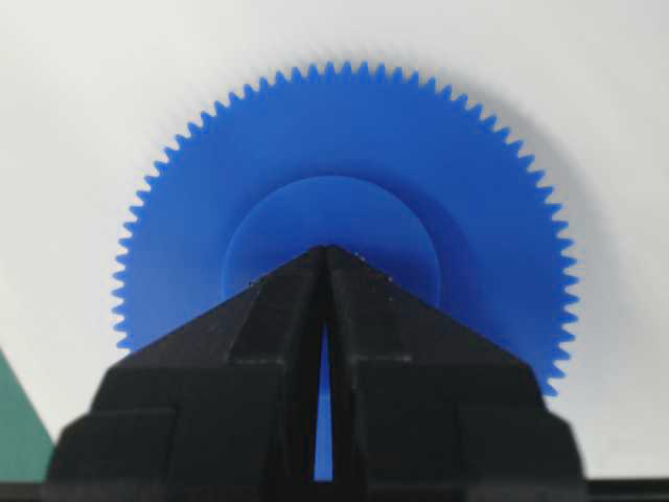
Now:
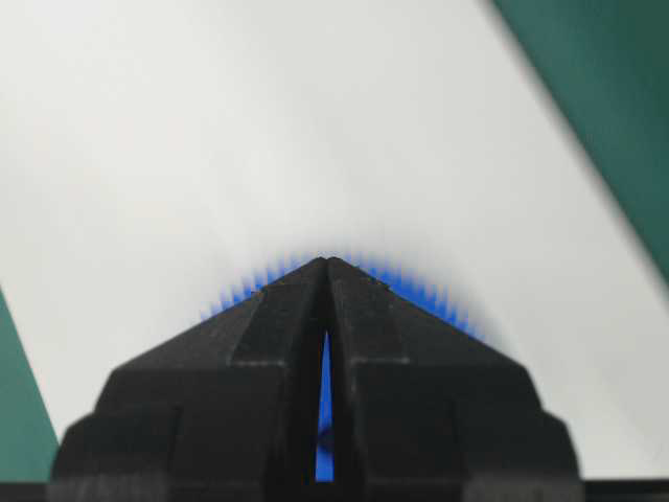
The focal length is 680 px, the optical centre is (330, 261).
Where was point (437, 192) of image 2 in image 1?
[510, 39]
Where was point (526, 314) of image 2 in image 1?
[656, 203]
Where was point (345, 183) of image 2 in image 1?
[372, 46]
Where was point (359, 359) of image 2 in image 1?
on the gripper
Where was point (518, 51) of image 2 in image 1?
out of view
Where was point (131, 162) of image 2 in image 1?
[69, 62]
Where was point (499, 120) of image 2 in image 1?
out of view
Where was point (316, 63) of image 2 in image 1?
out of view
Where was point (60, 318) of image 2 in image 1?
[25, 290]
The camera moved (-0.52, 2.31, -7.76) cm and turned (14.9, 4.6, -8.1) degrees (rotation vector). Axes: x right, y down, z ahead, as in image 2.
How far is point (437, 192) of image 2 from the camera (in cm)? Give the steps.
In image 1: (510, 39)
Lens distortion: small
Without the rotation = (510, 39) rotated by (-14.9, -4.6, 8.1) degrees = (462, 247)
Parallax in y = 247 - 192 = 55 px
Pixels from centre = 247 - 261 = -14 px
Depth = (focal length * move down - pixels from centre * move ahead) / parallax = (680 * 2.31 - (-14) * (-7.76)) / 55 = (1570.8 - 108.64) / 55 = 1462.16 / 55 = 26.6 cm
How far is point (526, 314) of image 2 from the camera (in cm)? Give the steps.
In image 1: (656, 203)
Lens distortion: small
Without the rotation = (656, 203) rotated by (-14.9, -4.6, 8.1) degrees = (589, 422)
Parallax in y = 422 - 314 = 108 px
Pixels from centre = 422 - 261 = 161 px
Depth = (focal length * move down - pixels from centre * move ahead) / parallax = (680 * 2.31 - 161 * (-7.76)) / 108 = (1570.8 - (-1249.36)) / 108 = 2820.16 / 108 = 26.1 cm
